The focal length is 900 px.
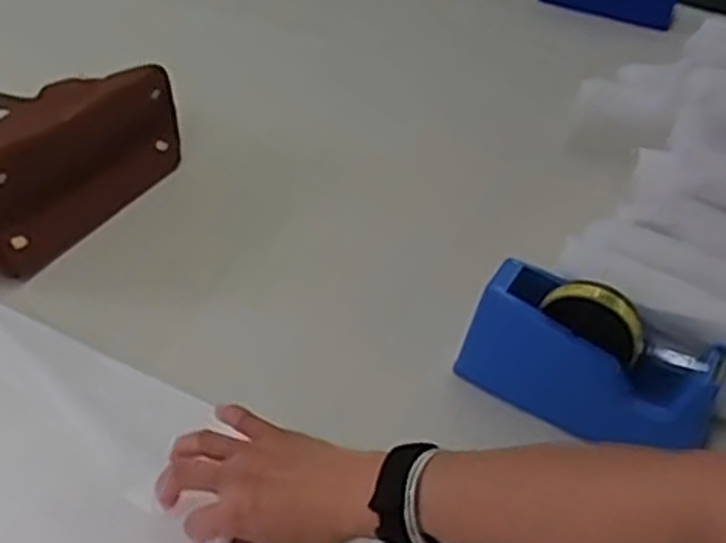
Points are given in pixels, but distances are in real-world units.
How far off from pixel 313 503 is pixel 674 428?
0.971 feet

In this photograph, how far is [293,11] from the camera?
1.19 metres

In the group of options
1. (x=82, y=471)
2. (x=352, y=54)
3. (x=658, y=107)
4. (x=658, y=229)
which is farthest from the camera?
(x=352, y=54)

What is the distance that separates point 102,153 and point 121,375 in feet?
0.93

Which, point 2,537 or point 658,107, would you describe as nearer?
point 2,537

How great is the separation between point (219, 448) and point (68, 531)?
0.395ft

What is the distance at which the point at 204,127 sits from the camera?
0.99 metres

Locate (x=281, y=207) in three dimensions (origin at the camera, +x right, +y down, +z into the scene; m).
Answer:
(-0.095, -0.074, 1.049)

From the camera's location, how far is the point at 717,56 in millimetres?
822

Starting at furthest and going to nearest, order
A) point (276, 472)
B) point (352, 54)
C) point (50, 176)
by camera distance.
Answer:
point (352, 54) > point (50, 176) > point (276, 472)

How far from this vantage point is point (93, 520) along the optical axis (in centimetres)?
61.6

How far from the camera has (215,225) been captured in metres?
1.03

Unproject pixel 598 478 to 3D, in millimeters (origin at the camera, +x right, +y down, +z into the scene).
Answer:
(110, 97, 421)

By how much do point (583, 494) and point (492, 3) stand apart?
3.360 ft

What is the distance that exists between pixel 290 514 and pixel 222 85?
0.84 meters

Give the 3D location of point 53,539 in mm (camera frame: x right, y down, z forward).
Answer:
(-205, 177, 603)

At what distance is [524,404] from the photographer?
2.379 feet

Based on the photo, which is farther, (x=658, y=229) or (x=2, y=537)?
(x=658, y=229)

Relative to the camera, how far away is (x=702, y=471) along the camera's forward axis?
38.9cm

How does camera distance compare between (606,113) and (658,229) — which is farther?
(606,113)

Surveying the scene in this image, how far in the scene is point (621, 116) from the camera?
1.03 meters

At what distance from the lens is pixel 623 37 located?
1.21 meters

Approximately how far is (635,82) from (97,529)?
76.3 cm
